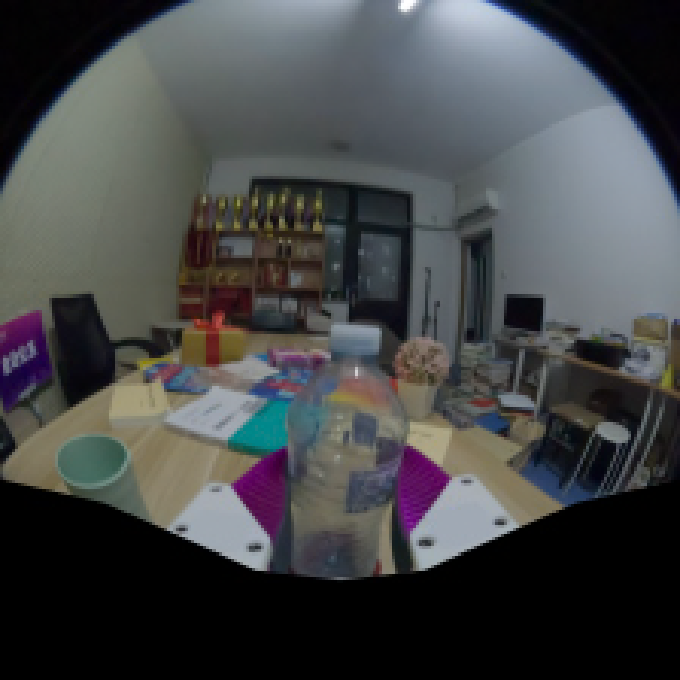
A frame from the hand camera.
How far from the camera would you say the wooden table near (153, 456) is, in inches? 10.9 in
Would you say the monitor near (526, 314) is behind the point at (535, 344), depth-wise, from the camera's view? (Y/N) Y
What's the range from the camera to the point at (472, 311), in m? 3.902 m
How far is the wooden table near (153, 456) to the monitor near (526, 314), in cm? 298.8 cm
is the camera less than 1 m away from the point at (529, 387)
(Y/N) N
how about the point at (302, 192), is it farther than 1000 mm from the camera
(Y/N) Y
